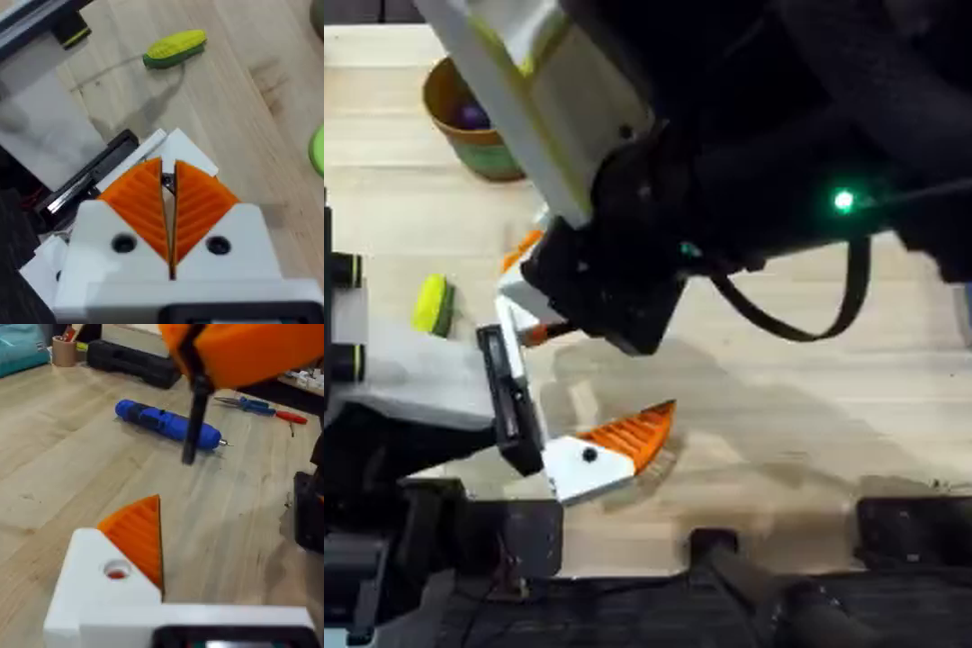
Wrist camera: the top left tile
- Please compute the straight-line distance between pixel column 92, row 103 and pixel column 180, row 33. In m, please. Reply in plain English.
- Somewhere around 0.154 m.
- depth of pixel column 124, row 273
In m, please. Reply in plain English.
- Estimated at 0.104 m.
- Depth estimate for pixel column 180, row 33, please. In m, please. Reply in plain English.
- It's about 0.432 m away.
- Need depth of pixel column 125, row 254 from the camera. In m, please. Reply in plain English.
- That's 0.112 m.
- Which is more close to camera, pixel column 196, row 180 or pixel column 226, row 166? Reply in plain English.
- Pixel column 196, row 180, I think.
- how far between pixel column 153, row 170 and pixel column 196, row 180
In m, please. Reply in plain English.
- 0.023 m or so.
